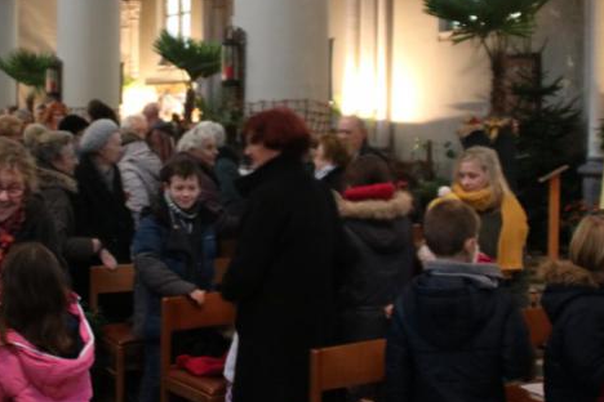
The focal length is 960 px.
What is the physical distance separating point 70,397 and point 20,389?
191 mm

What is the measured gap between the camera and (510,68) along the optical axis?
1483cm

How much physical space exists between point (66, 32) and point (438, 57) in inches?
262

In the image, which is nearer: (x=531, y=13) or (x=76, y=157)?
(x=76, y=157)

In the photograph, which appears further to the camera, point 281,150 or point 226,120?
point 226,120

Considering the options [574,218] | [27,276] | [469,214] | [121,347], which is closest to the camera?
[27,276]

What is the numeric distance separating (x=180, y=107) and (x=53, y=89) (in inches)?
341

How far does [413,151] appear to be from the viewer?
55.7 ft

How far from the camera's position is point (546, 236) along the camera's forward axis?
12.3 m

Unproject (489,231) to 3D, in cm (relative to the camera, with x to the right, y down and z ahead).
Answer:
(105, 17, 558)

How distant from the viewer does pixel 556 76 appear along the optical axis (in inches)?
578

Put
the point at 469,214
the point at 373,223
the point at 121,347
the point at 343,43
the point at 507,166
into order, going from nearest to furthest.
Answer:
1. the point at 469,214
2. the point at 373,223
3. the point at 121,347
4. the point at 507,166
5. the point at 343,43

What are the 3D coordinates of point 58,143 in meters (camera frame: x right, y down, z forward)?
(-1.44, -0.34, 5.58)

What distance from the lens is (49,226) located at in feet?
12.1

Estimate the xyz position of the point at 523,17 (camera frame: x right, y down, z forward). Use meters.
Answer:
(2.19, -1.83, 9.74)

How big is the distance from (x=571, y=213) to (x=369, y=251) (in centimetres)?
840

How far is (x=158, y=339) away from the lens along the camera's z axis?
5.08 m

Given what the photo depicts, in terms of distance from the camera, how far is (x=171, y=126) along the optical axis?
921cm

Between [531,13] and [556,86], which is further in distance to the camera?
[556,86]

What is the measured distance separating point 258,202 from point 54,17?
22.3 m

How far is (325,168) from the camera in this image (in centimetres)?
594

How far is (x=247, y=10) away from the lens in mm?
8913

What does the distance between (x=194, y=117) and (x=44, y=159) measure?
25.5 ft
